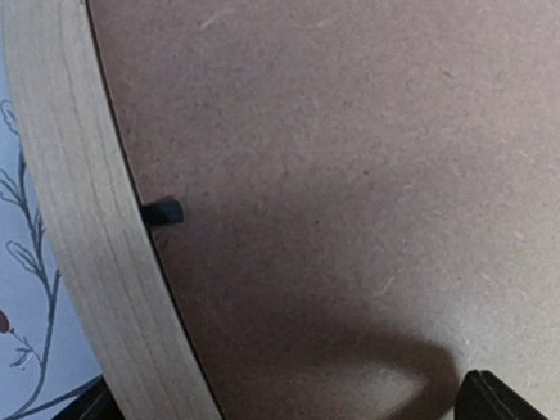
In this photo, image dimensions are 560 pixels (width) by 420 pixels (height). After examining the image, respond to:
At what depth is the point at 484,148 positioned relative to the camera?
0.096 m

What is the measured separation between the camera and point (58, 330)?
0.316 ft

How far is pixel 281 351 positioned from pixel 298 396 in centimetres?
1.2

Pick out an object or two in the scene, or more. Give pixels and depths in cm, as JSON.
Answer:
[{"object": "wood strip", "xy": [59, 198], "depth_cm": 6.8}, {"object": "board", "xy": [405, 105], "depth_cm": 9.2}]

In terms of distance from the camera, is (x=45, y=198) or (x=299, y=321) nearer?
(x=45, y=198)

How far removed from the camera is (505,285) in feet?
0.328

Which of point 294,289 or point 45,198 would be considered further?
point 294,289

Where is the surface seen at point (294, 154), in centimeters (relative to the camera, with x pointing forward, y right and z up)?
(8.8, 0.3, 1.1)

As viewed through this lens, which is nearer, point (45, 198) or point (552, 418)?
point (45, 198)

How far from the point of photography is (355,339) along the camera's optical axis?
9.3 centimetres

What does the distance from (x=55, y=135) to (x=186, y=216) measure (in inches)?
1.18

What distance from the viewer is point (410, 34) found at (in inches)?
3.65

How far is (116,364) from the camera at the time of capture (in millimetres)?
73

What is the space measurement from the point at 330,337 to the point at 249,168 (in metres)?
0.040

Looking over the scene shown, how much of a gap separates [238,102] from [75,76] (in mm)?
33

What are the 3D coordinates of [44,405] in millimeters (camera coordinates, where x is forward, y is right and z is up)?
(96, -61, -52)

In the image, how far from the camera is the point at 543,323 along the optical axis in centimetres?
10.4

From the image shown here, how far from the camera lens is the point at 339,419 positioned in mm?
94
